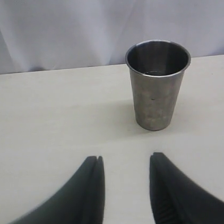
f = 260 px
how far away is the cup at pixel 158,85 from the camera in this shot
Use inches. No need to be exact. It's roughly 14in from the lens.
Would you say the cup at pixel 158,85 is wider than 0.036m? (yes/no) Yes
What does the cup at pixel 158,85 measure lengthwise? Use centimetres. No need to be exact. That's around 13cm.
